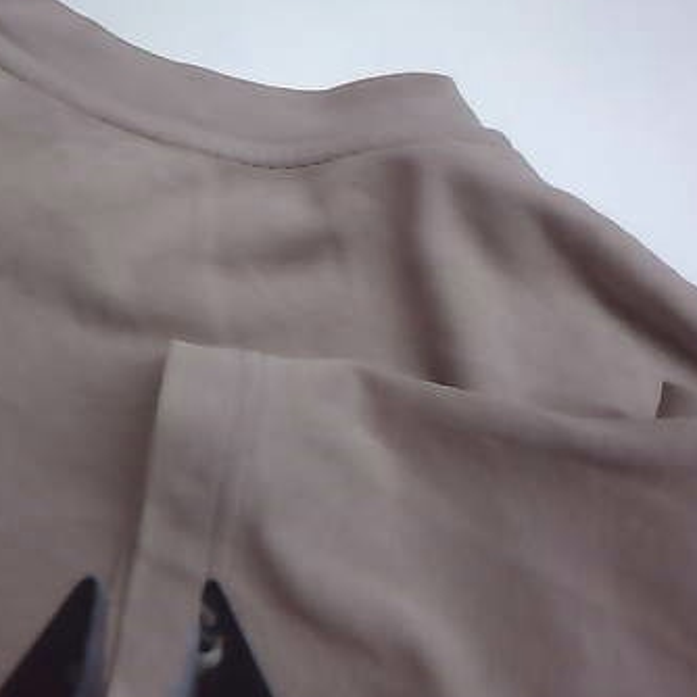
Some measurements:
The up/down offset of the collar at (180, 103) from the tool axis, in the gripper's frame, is 1.6 inches down.
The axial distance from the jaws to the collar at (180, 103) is 7.9 inches.
